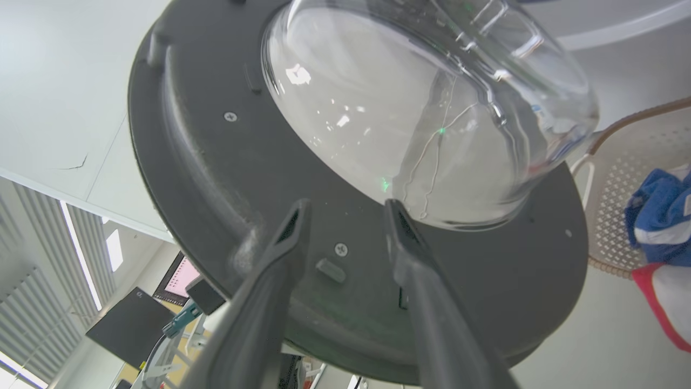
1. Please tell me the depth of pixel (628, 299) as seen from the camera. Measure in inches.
15.7
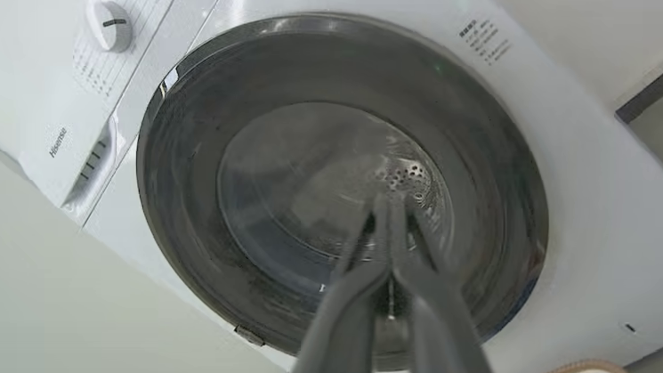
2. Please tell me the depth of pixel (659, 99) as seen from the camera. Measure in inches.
35.7
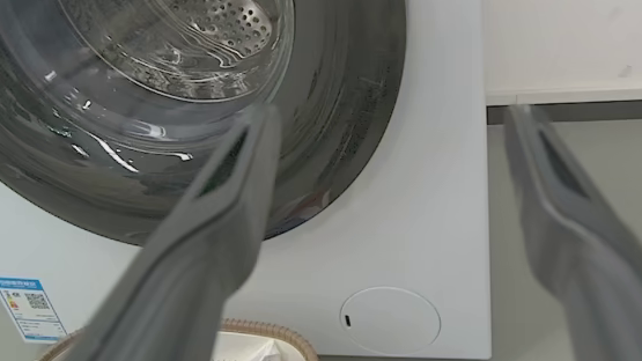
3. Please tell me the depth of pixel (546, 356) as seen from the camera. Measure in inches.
27.6
